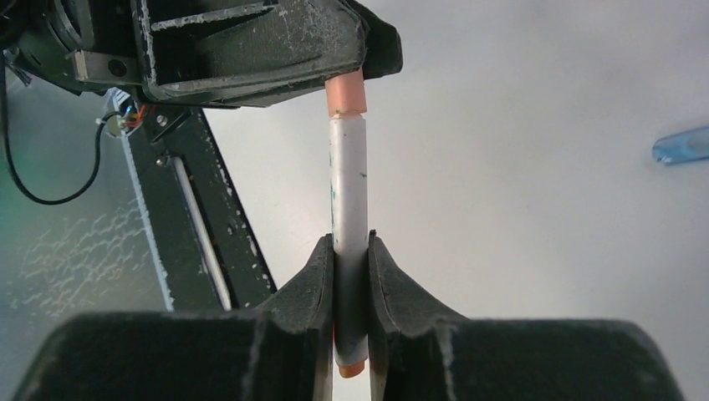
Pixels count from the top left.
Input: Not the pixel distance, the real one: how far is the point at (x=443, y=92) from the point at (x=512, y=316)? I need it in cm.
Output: 20.3 centimetres
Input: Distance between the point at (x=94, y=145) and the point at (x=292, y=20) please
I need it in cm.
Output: 55.8 centimetres
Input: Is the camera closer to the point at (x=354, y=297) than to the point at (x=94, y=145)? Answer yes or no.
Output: yes
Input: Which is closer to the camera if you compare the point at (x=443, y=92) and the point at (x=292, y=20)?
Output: the point at (x=292, y=20)
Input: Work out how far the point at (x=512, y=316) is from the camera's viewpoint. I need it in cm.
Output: 26.9 centimetres
